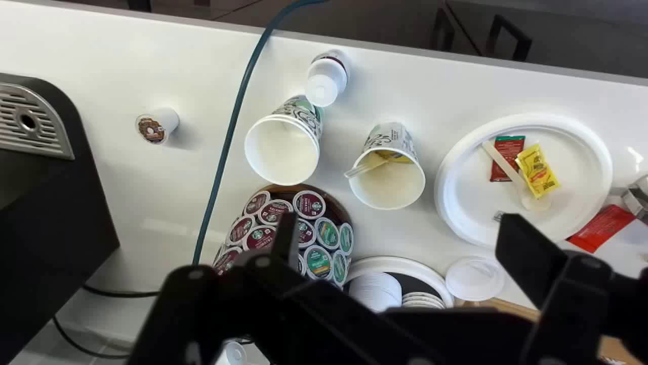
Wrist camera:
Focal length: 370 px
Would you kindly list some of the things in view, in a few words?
Paper cups, coffee pods, plate, packets, cable
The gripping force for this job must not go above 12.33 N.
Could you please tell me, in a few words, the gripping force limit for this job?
12.33 N
Estimate how far the surface at [229, 173] lies from the yellow packet at [538, 169] in the physical scene.
About 18.1 inches.
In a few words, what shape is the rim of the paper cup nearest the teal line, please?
Round, like a circle
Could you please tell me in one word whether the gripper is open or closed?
Open
